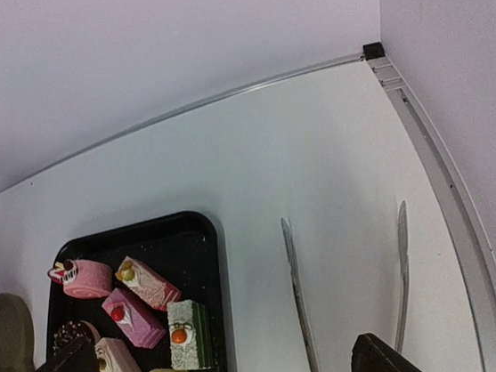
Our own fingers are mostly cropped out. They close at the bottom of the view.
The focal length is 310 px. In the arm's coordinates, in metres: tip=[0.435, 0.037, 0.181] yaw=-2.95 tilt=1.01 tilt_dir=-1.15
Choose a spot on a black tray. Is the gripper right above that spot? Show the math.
Black tray: pixel (176, 244)
Spot straight below the gripper: (296, 356)
Gap right in the picture ≈ -0.124 m
Gap up in the picture ≈ 0.127 m
Picture right, in the arm's axes = (cos(yaw), sin(yaw)) = (cos(-2.95), sin(-2.95)) = (-0.982, -0.190)
Picture up, in the arm's axes = (-sin(yaw), cos(yaw)) = (0.190, -0.982)
Move = gap right × picture right + gap up × picture up = -0.124 × (-0.982, -0.190) + 0.127 × (0.190, -0.982) = (0.146, -0.101) m
New position = tip + move = (0.435, 0.037) + (0.146, -0.101) = (0.581, -0.064) m
Length of the move = √(0.146² + (-0.101)²) = 0.178 m
Lined up (within 0.02 m)? 0.178 ≥ 0.02, so no
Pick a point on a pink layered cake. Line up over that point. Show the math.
Pink layered cake: pixel (125, 309)
Spot straight below the gripper: (296, 356)
Gap right in the picture ≈ -0.160 m
Gap up in the picture ≈ 0.047 m
Picture right, in the arm's axes = (cos(yaw), sin(yaw)) = (cos(-2.95), sin(-2.95)) = (-0.982, -0.190)
Picture up, in the arm's axes = (-sin(yaw), cos(yaw)) = (0.190, -0.982)
Move = gap right × picture right + gap up × picture up = -0.160 × (-0.982, -0.190) + 0.047 × (0.190, -0.982) = (0.166, -0.016) m
New position = tip + move = (0.435, 0.037) + (0.166, -0.016) = (0.601, 0.021) m
Length of the move = √(0.166² + (-0.016)²) = 0.167 m
Lined up already (within 0.02 m)? 0.167 ≥ 0.02, so no
